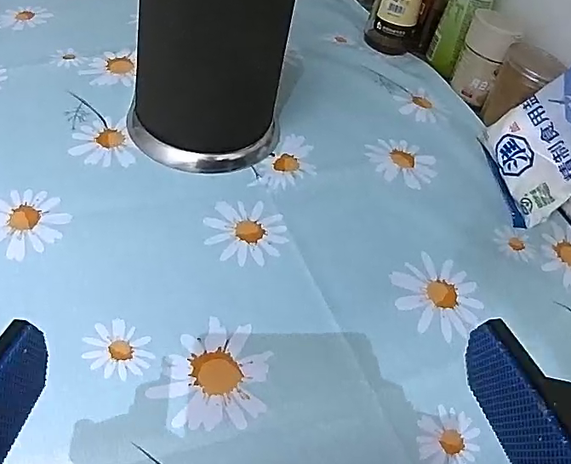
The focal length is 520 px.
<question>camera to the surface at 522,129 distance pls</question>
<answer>41.4 cm</answer>
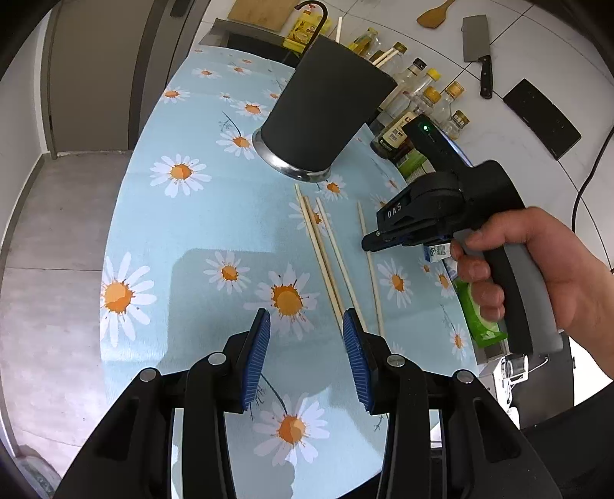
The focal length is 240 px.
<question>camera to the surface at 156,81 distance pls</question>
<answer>76.0 cm</answer>
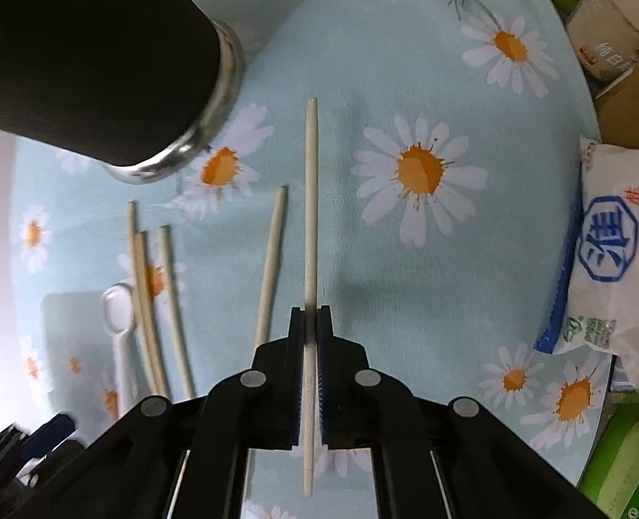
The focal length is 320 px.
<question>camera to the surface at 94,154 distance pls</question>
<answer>13.2 cm</answer>
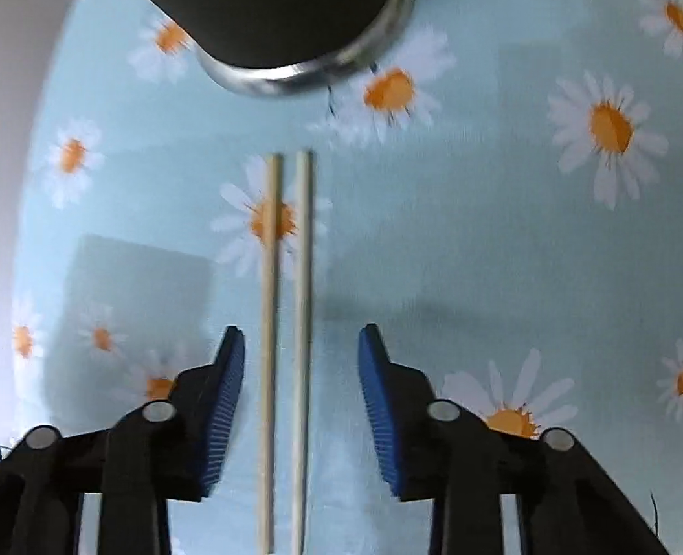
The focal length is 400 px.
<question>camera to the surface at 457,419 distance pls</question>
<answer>8.3 cm</answer>
